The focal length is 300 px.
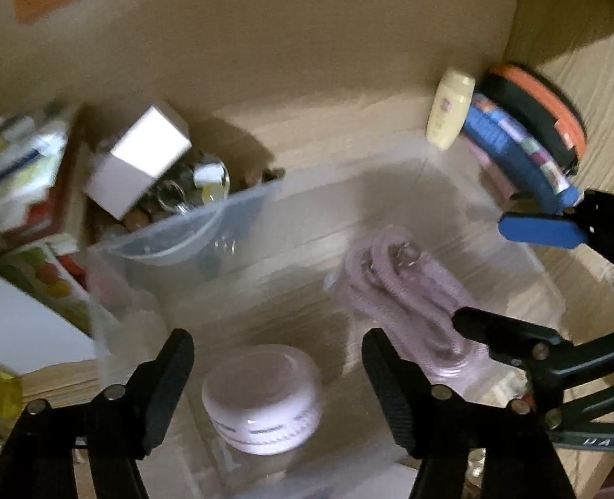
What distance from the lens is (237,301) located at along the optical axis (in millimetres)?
209

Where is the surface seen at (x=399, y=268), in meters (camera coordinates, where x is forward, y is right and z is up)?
(0.201, 0.066, -0.013)

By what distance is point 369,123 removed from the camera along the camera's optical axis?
307 millimetres

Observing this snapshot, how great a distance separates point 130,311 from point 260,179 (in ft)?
0.461

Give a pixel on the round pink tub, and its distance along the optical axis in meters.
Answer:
(261, 410), 0.117 meters

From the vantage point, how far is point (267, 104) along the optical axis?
23.9 cm

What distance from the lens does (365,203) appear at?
0.233m

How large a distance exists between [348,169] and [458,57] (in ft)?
0.845

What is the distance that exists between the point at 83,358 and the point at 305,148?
28.6 centimetres

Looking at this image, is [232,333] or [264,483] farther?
[232,333]

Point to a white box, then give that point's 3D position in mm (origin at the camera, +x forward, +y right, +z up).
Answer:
[144,158], at (151, -95, 55)

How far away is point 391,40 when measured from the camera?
230 mm

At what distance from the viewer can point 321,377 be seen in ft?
0.594

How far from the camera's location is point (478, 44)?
0.260m

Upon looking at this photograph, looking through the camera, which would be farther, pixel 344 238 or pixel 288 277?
pixel 344 238

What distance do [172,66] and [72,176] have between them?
108 mm

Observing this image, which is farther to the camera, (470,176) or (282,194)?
(470,176)

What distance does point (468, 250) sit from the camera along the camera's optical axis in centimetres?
24.4

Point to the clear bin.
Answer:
(374, 187)

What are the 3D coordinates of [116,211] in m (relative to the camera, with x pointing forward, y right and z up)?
(0.161, -0.121, 0.026)
